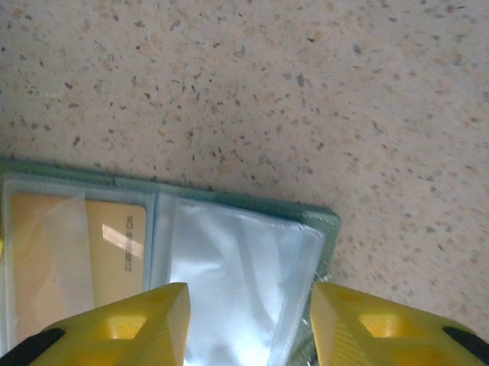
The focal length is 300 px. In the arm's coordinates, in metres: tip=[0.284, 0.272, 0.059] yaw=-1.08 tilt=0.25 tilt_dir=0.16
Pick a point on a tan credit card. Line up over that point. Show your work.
Tan credit card: pixel (116, 224)
Where the gripper would land: (242, 247)
Offset right in the image ≈ -0.054 m
Offset up in the image ≈ 0.012 m
Image right, in the arm's axes = (cos(yaw), sin(yaw)) = (cos(-1.08), sin(-1.08)) = (0.471, -0.882)
Image up, in the arm's axes = (-sin(yaw), cos(yaw)) = (0.882, 0.471)
Move = offset right * image right + offset up * image up = -0.054 * (0.471, -0.882) + 0.012 * (0.882, 0.471) = (-0.015, 0.053) m
Goal = tip + move = (0.284, 0.272) + (-0.015, 0.053) = (0.269, 0.325) m
Length of the move = sqrt((-0.015)^2 + 0.053^2) = 0.055 m
Already lined up (within 0.02 m)? 0.055 >= 0.02, so no
